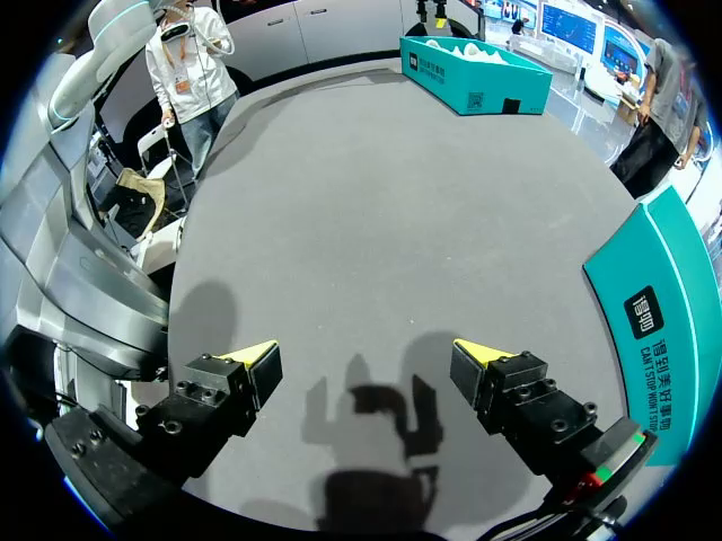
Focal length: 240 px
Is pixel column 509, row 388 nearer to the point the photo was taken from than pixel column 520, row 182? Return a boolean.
True
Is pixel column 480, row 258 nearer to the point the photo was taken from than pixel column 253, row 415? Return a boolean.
False
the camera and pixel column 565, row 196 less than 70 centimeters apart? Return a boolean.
True
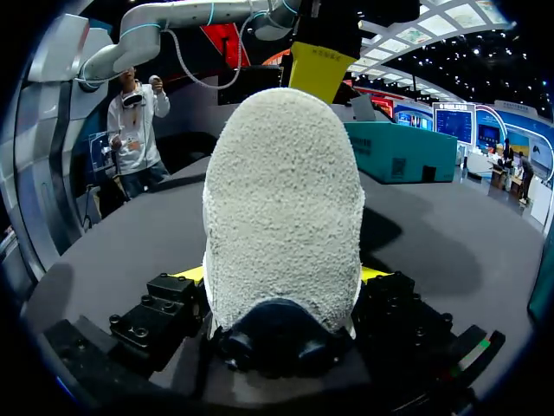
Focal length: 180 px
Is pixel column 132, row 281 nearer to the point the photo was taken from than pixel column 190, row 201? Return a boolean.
True
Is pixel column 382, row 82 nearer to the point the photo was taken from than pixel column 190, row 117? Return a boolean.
False
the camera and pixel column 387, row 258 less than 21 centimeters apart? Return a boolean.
True
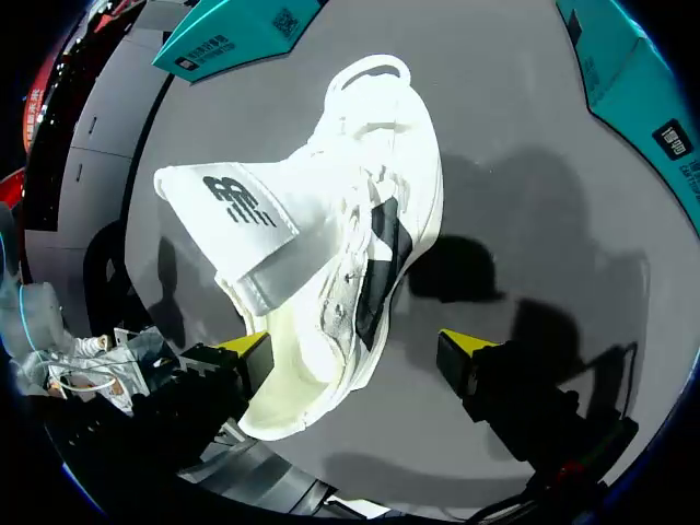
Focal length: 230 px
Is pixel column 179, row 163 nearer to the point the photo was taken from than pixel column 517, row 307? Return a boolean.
False
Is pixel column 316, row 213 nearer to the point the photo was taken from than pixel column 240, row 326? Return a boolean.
True
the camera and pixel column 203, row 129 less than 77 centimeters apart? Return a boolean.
True
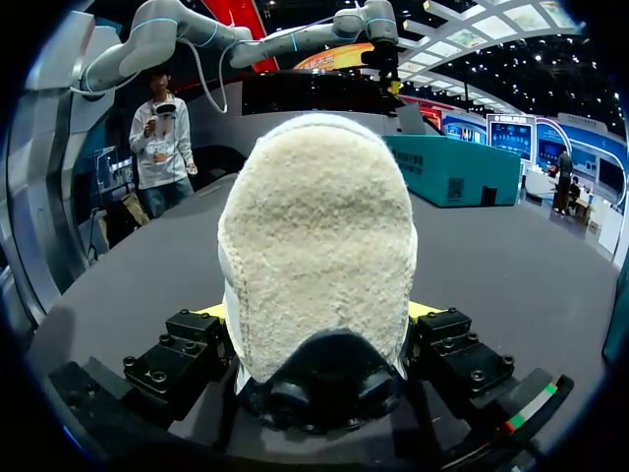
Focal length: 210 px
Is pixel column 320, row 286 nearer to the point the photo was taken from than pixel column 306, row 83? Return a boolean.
True
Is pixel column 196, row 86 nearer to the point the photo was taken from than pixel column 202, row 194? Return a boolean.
False
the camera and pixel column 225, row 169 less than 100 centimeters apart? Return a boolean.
False
